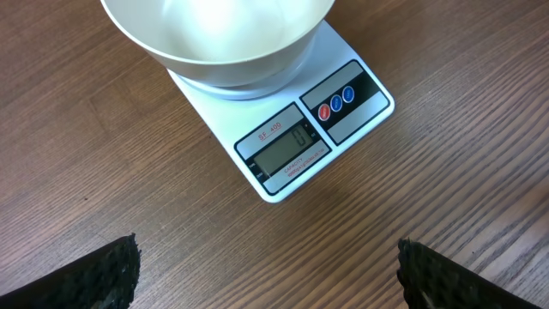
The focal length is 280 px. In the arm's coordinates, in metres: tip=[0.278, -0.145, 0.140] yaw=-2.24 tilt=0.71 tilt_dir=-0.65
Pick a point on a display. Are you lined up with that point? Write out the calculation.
Display: pixel (296, 140)
Spot straight below the gripper: (275, 238)
Error right in the image ≈ 0.017 m
Error up in the image ≈ 0.083 m
Image right, in the arm's axes = (cos(yaw), sin(yaw)) = (cos(-2.24), sin(-2.24)) = (-0.620, -0.784)
Image up, in the arm's axes = (-sin(yaw), cos(yaw)) = (0.784, -0.620)
Move = error right * image right + error up * image up = 0.017 * (-0.620, -0.784) + 0.083 * (0.784, -0.620) = (0.055, -0.065) m
Target = tip + move = (0.278, -0.145) + (0.055, -0.065) = (0.333, -0.210) m
Length of the move = sqrt(0.055^2 + (-0.065)^2) = 0.085 m
Lined up (within 0.02 m)? 0.085 >= 0.02, so no
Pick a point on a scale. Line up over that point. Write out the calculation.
Scale: pixel (286, 121)
Spot straight below the gripper: (275, 238)
Error right in the image ≈ 0.009 m
Error up in the image ≈ 0.100 m
Image right, in the arm's axes = (cos(yaw), sin(yaw)) = (cos(-2.24), sin(-2.24)) = (-0.620, -0.784)
Image up, in the arm's axes = (-sin(yaw), cos(yaw)) = (0.784, -0.620)
Move = error right * image right + error up * image up = 0.009 * (-0.620, -0.784) + 0.100 * (0.784, -0.620) = (0.073, -0.069) m
Target = tip + move = (0.278, -0.145) + (0.073, -0.069) = (0.351, -0.214) m
Length of the move = sqrt(0.073^2 + (-0.069)^2) = 0.100 m
Lined up before the move (within 0.02 m)? 0.100 >= 0.02, so no
